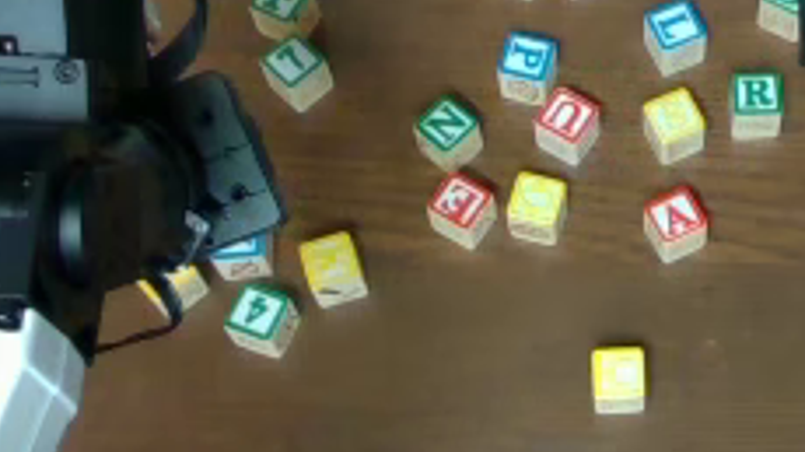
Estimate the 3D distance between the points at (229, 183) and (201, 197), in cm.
1.4
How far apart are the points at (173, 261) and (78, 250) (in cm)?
17.4
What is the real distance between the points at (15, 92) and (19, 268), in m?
0.088
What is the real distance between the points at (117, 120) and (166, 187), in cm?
3.4
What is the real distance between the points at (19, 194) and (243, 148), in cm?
18.4
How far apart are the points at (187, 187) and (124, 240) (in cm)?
10.8
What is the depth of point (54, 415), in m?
0.467
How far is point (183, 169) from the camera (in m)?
0.602
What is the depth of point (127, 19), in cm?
53.1
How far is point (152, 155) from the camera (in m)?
0.573
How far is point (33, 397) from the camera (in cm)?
45.0
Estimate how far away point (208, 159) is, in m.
0.629
